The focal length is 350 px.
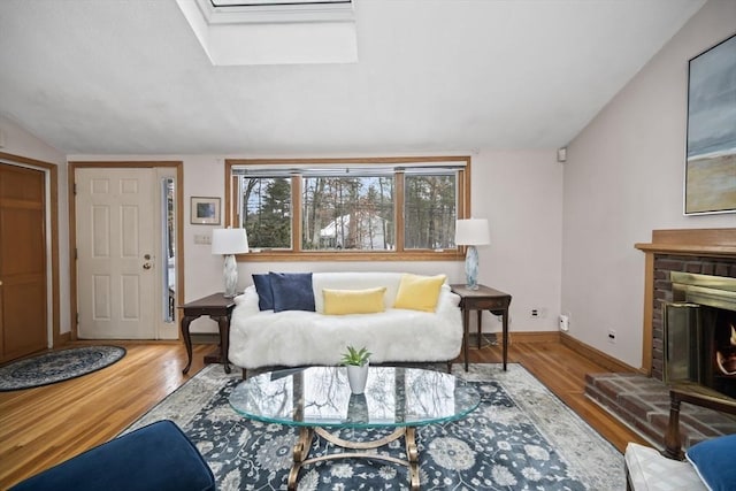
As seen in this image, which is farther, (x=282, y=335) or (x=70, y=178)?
(x=70, y=178)

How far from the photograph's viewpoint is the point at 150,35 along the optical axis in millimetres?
2588

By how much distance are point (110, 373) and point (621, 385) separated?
415 centimetres

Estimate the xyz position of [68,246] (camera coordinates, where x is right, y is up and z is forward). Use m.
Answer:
(-3.48, -0.01, 4.06)

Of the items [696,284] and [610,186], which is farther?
[610,186]

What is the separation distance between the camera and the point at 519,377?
3000 millimetres

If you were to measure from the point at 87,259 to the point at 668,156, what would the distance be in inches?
227

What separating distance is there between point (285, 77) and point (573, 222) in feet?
10.7

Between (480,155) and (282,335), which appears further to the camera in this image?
(480,155)

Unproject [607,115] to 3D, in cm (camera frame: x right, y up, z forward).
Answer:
(223, 121, 326)

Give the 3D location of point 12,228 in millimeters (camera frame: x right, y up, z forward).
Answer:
(-3584, 174, 3520)

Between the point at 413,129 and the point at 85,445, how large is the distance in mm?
3564

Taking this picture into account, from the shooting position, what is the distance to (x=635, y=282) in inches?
116

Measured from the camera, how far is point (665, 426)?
1.97 meters

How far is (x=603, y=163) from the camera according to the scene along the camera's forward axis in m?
3.32

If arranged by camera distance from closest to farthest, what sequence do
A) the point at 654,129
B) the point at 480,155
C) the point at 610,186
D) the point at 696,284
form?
the point at 696,284, the point at 654,129, the point at 610,186, the point at 480,155

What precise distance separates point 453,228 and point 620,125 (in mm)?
1809

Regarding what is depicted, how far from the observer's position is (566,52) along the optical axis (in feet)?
8.98

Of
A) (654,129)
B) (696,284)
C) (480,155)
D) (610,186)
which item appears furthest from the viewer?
(480,155)

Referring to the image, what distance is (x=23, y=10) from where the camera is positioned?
2402 mm

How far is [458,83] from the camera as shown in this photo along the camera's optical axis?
304cm

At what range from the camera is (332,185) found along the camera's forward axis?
162 inches

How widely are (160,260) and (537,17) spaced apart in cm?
433
